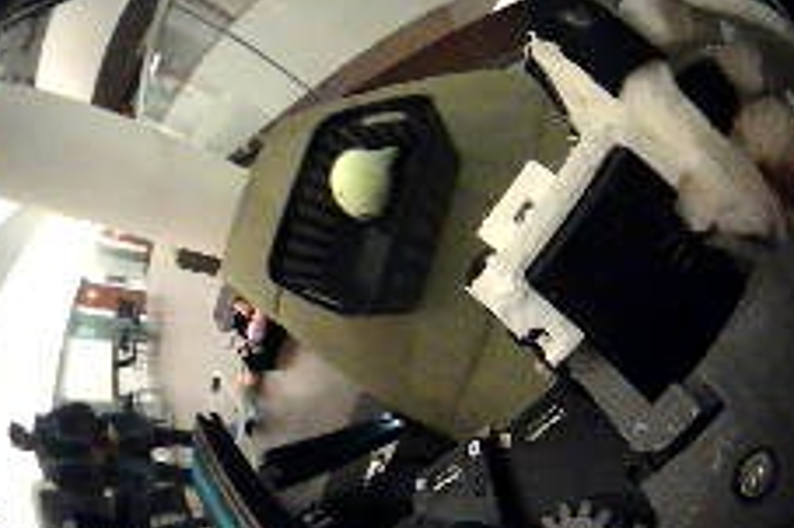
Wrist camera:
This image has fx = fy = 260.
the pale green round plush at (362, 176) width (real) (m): 0.114
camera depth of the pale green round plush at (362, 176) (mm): 457
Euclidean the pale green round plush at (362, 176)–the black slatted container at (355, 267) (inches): 7.7
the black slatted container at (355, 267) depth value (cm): 57.2
